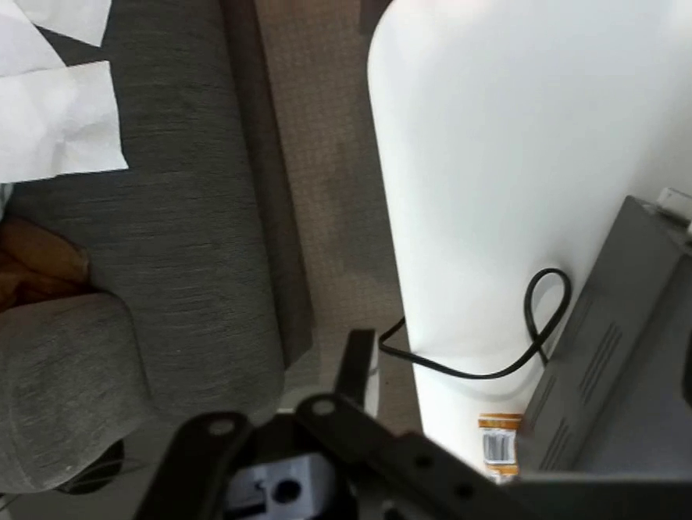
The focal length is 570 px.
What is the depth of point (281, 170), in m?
1.219
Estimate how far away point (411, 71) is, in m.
0.481
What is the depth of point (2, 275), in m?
0.857
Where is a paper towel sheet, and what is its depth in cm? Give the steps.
Location: (32, 123)
Opposite edges: (23, 75), (37, 178)
Span in pixels = sqrt((37 - 23)^2 + (178 - 75)^2) = 104 px
True span ≈ 14.9 cm
Depth = focal length * true span / span in pixels = 570 * 14.9 / 104 = 81.7 cm
